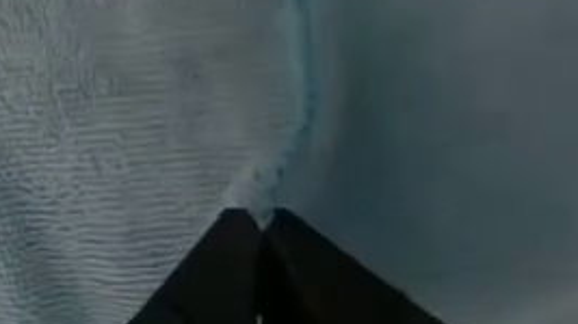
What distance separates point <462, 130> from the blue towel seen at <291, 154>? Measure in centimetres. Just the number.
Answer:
2.8
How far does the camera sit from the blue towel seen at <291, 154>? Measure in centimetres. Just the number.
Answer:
12.3
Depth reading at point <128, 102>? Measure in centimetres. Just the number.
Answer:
12.5
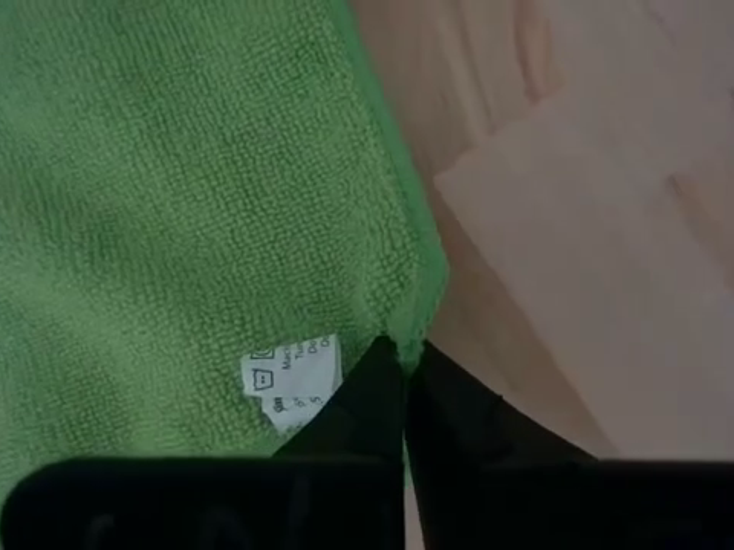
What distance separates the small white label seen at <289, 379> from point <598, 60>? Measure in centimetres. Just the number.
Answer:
11.0
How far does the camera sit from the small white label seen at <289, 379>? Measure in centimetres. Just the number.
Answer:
11.7
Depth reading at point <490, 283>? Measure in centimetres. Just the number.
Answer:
12.7
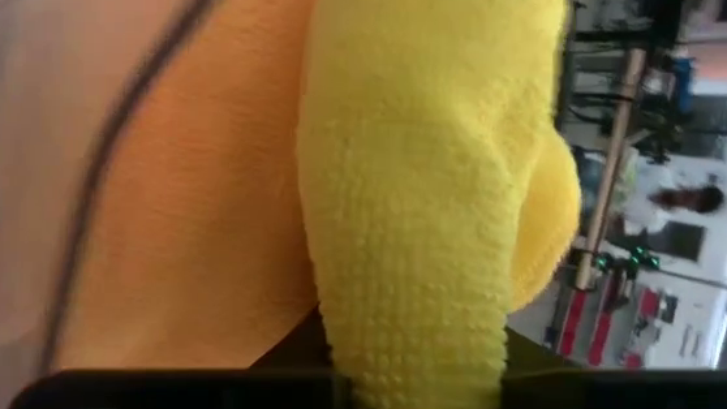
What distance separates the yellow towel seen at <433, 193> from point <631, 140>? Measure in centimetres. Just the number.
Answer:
255.7
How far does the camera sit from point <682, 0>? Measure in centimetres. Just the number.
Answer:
211.1
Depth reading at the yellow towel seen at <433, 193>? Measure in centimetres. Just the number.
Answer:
6.8
